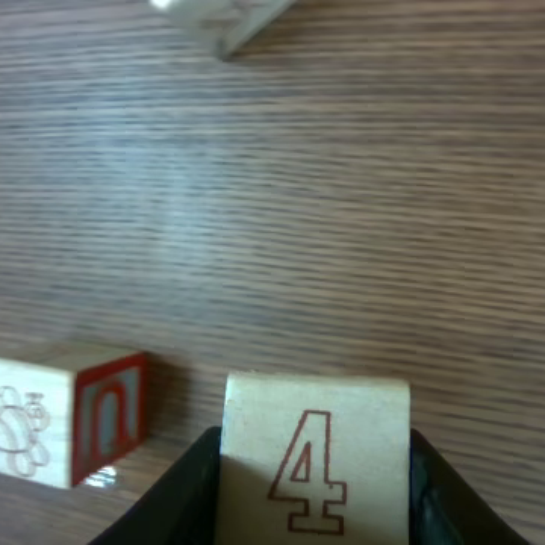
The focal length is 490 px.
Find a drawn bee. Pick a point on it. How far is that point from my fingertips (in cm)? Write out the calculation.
Where the fingertips would meet: at (313, 451), depth ≈ 9.5 cm
Drawn bee: at (18, 421), depth ≈ 12.1 cm
Forward = object depth - fingertip depth = 12.1 - 9.5 = 2.6 cm
Right of the fingertips ≈ -7.3 cm
Down from the fingertips ≈ 0.2 cm
Straight-line distance = √(forward² + right² + down²) = √(2.6² + (-7.3)² + 0.2²) = 7.8 cm
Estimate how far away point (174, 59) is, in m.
0.138
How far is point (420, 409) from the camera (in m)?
0.125
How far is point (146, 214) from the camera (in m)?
0.142
